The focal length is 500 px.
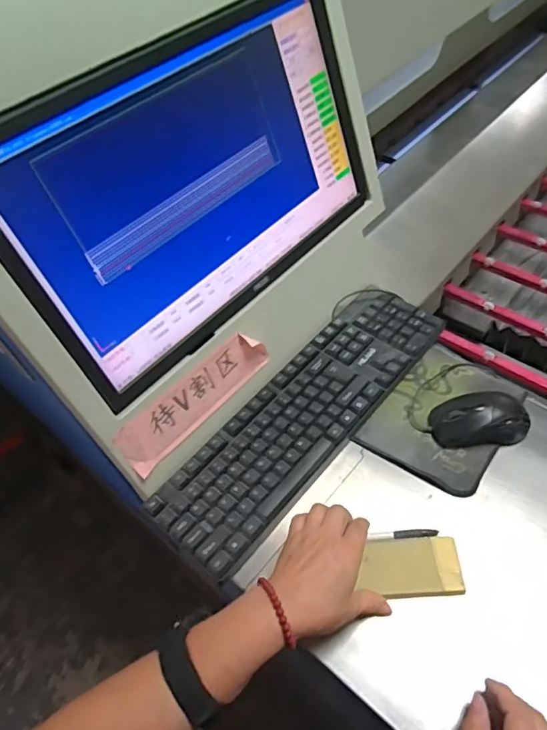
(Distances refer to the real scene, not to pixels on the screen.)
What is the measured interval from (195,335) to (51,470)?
1345 mm

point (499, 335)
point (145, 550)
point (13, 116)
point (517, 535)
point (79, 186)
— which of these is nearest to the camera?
point (13, 116)

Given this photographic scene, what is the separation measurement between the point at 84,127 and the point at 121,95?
0.049 metres

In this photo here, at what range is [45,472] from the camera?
5.431ft

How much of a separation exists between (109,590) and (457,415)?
1.214m

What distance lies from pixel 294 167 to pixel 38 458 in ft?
4.672

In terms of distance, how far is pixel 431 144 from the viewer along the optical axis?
48.87 inches

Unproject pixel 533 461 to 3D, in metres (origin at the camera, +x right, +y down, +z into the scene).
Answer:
(0.291, 0.108, 0.561)

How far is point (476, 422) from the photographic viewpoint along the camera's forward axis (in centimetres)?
56.4

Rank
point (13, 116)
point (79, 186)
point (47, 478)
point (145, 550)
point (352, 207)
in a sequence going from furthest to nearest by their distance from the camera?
point (47, 478) → point (145, 550) → point (352, 207) → point (79, 186) → point (13, 116)

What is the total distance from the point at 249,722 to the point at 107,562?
1095 mm

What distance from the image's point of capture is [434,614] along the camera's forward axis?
0.471 m

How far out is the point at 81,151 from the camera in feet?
1.395

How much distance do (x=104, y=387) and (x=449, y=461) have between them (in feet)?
1.247

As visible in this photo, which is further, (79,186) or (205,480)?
(205,480)

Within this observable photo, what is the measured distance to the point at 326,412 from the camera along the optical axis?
1.951ft

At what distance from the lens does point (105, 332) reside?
1.582 feet

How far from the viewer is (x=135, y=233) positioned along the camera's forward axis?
47.3cm

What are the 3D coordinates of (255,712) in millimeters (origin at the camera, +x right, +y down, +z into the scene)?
(-17, 330, 476)

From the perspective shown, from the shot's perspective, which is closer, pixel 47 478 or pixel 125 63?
pixel 125 63

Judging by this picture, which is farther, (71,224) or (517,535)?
(517,535)

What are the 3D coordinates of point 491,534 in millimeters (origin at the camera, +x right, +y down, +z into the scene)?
(222, 173, 510)

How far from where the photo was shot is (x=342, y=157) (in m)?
0.642
